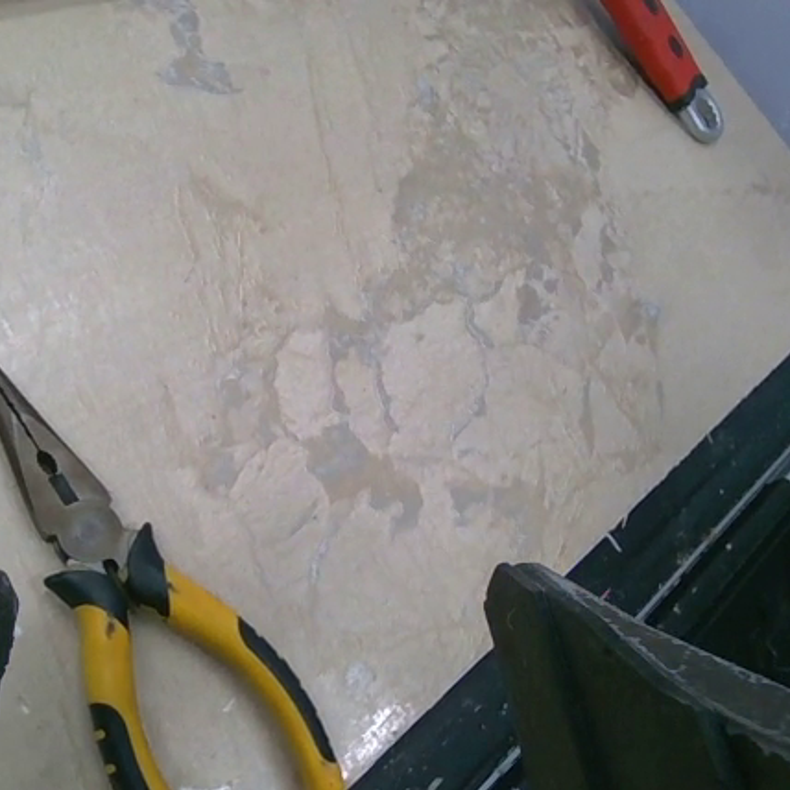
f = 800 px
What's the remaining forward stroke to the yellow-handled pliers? Around 4.2 centimetres.
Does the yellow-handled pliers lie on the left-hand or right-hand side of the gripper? Left.
